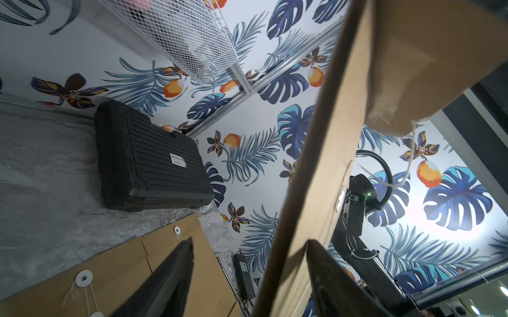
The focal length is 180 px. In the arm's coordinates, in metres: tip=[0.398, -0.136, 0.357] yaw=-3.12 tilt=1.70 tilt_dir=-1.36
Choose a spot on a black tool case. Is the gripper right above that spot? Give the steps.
Black tool case: pixel (154, 175)
Spot straight below the gripper: below the picture
Offset right in the picture: about -0.059 m
Offset up in the picture: about 0.353 m
Picture right, in the arm's axes = (cos(yaw), sin(yaw)) = (cos(-3.12), sin(-3.12)) = (-1.000, -0.022)
Picture up, in the arm's axes = (-sin(yaw), cos(yaw)) = (0.022, -1.000)
Move = offset right * picture right + offset up * picture up = -0.059 * (-1.000, -0.022) + 0.353 * (0.022, -1.000) = (0.067, -0.352) m
Target = tip + move = (0.398, -0.136) + (0.067, -0.352) = (0.465, -0.488) m
Length of the move = sqrt(0.067^2 + (-0.352)^2) = 0.358 m
Lined up (within 0.02 m)? 0.358 >= 0.02, so no
